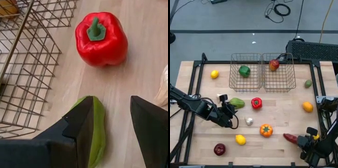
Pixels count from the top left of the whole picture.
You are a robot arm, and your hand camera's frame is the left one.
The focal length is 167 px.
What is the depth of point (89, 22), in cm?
24.3
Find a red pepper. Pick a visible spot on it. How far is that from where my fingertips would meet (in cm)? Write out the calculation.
Where the fingertips would meet: pixel (111, 106), depth: about 11.0 cm
Red pepper: pixel (101, 38), depth: about 23.2 cm
Forward = object depth - fingertip depth = 23.2 - 11.0 = 12.2 cm
Right of the fingertips: about -0.2 cm
Down from the fingertips: about -7.2 cm
Total distance = sqrt(forward^2 + right^2 + down^2) = sqrt(12.2^2 + (-0.2)^2 + (-7.2)^2) = 14.2 cm
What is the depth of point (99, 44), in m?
0.230
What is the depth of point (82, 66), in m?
0.309
